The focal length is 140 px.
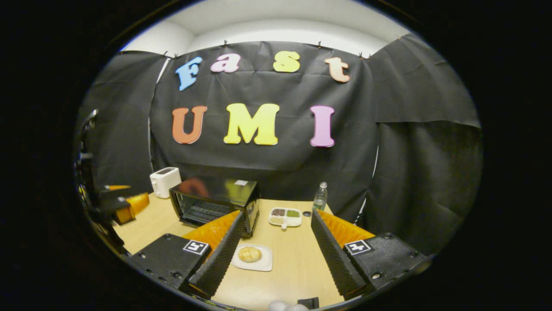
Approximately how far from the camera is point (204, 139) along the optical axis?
850 mm

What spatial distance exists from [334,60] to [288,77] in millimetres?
458

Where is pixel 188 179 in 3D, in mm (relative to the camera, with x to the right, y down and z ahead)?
(-447, 123, 587)

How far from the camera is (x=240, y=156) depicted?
881 millimetres

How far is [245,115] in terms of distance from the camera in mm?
864

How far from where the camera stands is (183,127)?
83.1cm

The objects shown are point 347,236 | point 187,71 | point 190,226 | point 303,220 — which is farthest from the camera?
point 187,71

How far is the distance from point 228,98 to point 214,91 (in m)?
0.14

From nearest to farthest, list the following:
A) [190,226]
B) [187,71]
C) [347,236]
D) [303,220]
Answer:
[347,236], [190,226], [303,220], [187,71]

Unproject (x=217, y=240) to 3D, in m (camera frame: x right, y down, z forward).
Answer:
(-0.045, 0.072, 0.081)

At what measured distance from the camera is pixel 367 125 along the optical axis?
811 mm

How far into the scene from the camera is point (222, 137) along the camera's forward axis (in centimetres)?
85.5

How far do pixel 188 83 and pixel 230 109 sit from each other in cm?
50.4

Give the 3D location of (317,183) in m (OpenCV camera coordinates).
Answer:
(0.275, 0.193, 0.901)

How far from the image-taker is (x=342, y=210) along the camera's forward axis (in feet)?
2.99

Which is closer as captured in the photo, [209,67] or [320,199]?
[320,199]

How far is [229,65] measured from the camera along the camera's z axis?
31.36 inches

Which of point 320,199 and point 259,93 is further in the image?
point 259,93

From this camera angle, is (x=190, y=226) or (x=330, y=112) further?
(x=330, y=112)

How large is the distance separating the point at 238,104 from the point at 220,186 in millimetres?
628

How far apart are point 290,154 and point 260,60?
0.87 meters

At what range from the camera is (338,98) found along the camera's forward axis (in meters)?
0.81

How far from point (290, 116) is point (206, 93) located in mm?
645
